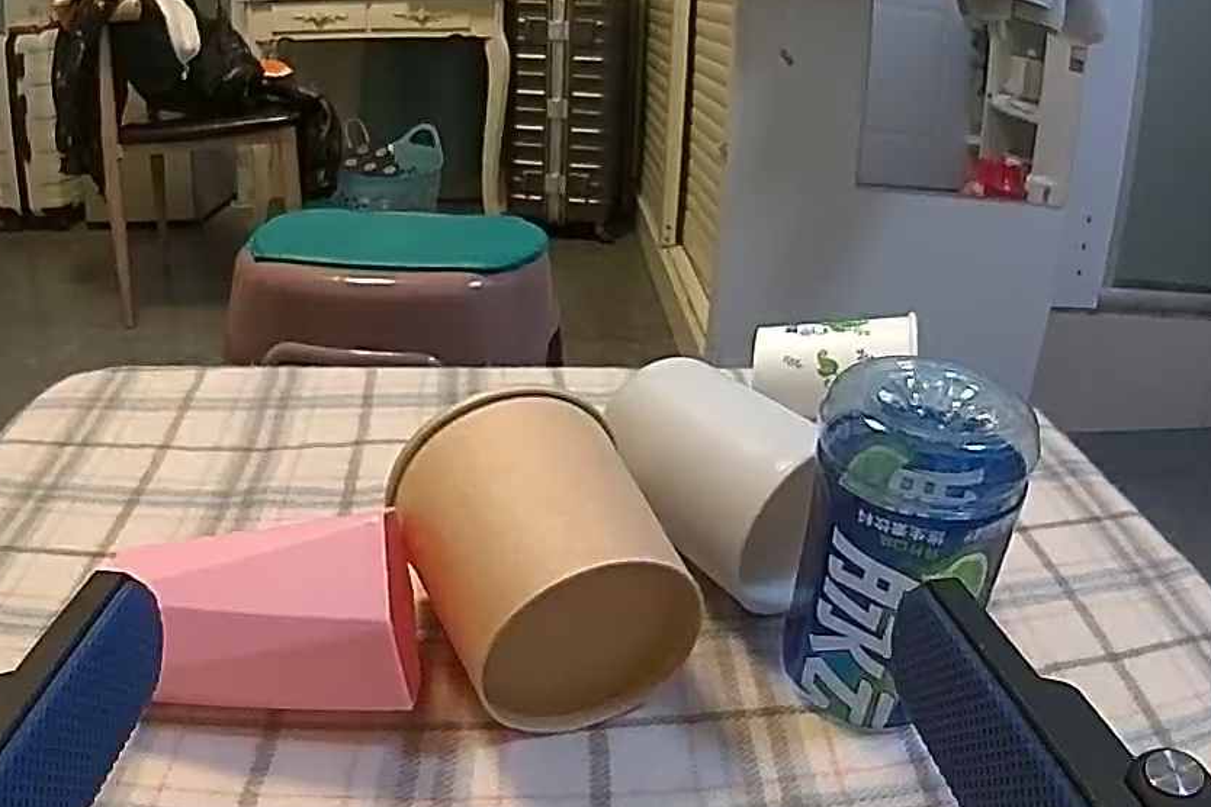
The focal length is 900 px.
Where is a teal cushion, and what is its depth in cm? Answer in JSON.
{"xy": [320, 235], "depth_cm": 93.6}
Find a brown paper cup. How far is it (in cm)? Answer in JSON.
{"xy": [561, 595], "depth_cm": 24.1}
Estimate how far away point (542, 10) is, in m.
2.294
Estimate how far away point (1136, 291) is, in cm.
139.8
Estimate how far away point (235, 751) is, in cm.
25.2
